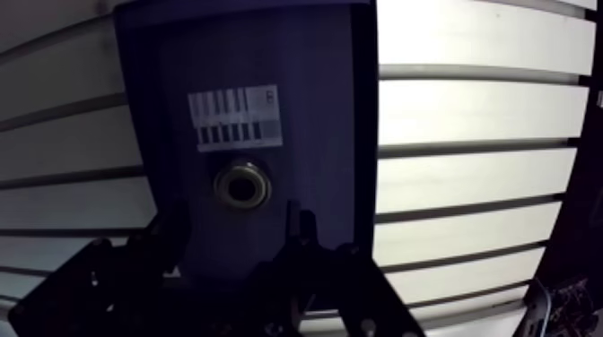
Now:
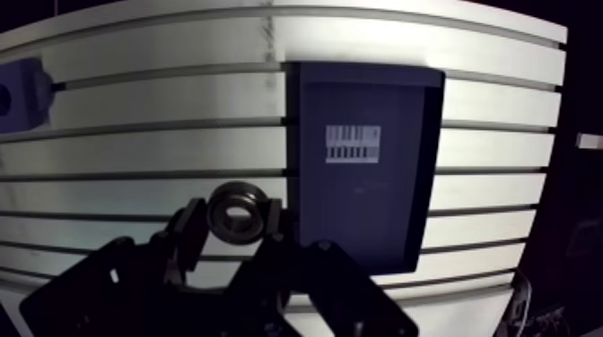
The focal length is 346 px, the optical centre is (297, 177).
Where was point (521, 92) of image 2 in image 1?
[531, 17]
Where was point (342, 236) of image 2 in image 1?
[251, 255]
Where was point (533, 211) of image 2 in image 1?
[557, 204]
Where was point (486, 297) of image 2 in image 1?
[486, 321]
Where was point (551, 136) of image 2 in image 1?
[584, 90]
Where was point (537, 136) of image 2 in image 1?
[560, 90]
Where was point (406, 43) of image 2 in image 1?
out of view
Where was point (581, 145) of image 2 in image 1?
[601, 104]
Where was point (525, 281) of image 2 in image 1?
[543, 293]
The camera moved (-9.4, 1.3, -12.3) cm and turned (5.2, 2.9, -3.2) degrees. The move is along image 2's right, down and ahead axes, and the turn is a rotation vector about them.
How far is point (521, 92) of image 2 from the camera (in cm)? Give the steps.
In image 1: (531, 17)
Lens distortion: too large to triangulate
Depth by eye ~ 30.3 cm
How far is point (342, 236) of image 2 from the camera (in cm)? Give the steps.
In image 1: (251, 255)
Lens distortion: small
With the camera's turn undone = (251, 255) rotated by (-5.2, -2.9, 3.2) degrees = (226, 286)
Shift in x = 226 - 342 = -116 px
Pixels from centre = 226 - 297 = -71 px
Depth = (focal length * move right - pixels from centre * move ahead) / shift = (346 * (-9.4) - (-71) * (-12.3)) / (-116) = (-3252.4 - 873.3) / (-116) = -4125.7 / (-116) = 35.6 cm
